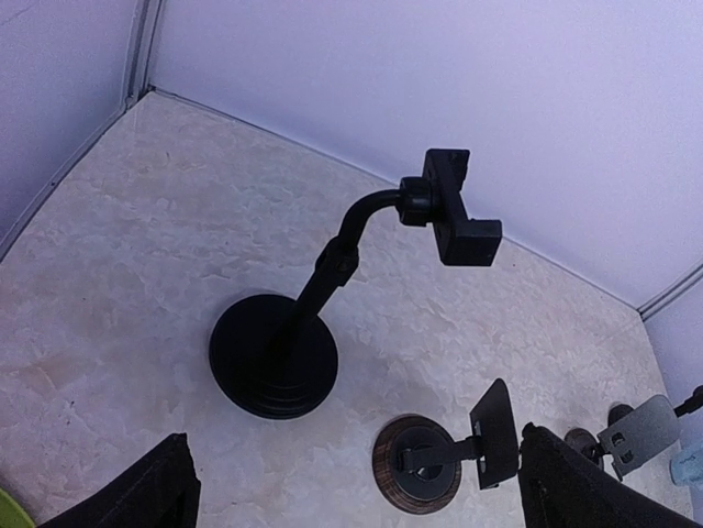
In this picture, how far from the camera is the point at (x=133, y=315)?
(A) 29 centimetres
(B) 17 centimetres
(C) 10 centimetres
A
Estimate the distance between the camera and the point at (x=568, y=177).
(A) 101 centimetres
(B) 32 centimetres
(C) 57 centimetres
C
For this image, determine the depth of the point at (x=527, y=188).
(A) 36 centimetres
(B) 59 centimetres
B
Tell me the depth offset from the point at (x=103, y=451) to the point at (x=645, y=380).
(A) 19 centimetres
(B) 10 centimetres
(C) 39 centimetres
C
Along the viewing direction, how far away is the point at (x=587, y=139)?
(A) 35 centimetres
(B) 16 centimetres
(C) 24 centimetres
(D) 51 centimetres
D
